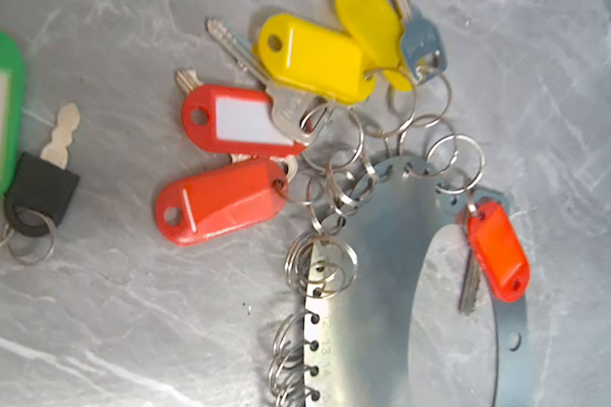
To make the yellow tag at pixel (313, 60) bump the red-orange tag at pixel (496, 245) by a sideways shove, should the shove go leftward or rightward, as the camera sees it?
Answer: Rightward
Would the horizontal pixel coordinate of the centre be smaller than that of the red-orange tag at pixel (496, 245)?
Answer: Yes
Suppose the gripper picks items starting from the bottom of the frame and working up. Which of the red-orange tag at pixel (496, 245) or the yellow tag at pixel (313, 60) does it pick first?
Answer: The red-orange tag
